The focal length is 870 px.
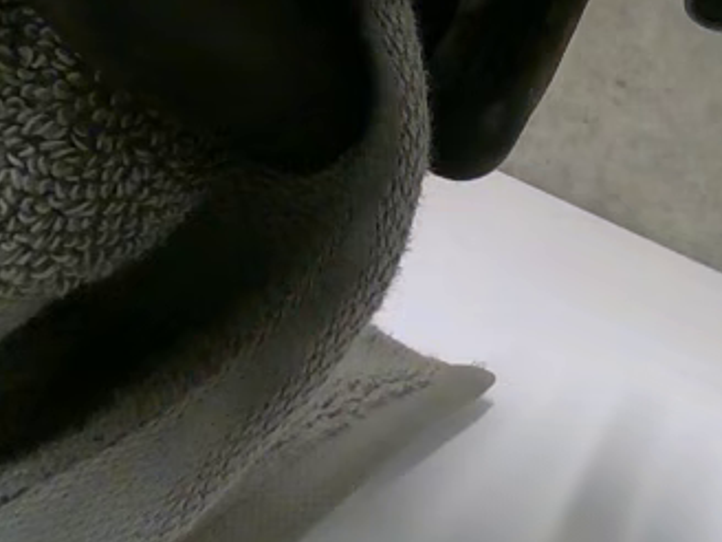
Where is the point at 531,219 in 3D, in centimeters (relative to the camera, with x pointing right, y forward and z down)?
(10.1, 50.5, -3.1)

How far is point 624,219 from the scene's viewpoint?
0.557 meters

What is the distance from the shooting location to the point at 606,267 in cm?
46.5

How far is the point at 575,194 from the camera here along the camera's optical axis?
56.8cm

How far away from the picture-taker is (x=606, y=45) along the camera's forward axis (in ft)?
1.762

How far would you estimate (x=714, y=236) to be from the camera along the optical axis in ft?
1.754

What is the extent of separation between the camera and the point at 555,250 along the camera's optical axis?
467mm

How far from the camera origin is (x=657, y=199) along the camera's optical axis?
54.5 cm

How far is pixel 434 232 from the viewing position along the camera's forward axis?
1.420 ft

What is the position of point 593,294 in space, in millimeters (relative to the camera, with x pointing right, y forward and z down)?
(115, 420, 11)

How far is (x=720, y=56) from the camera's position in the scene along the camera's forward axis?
0.507 m
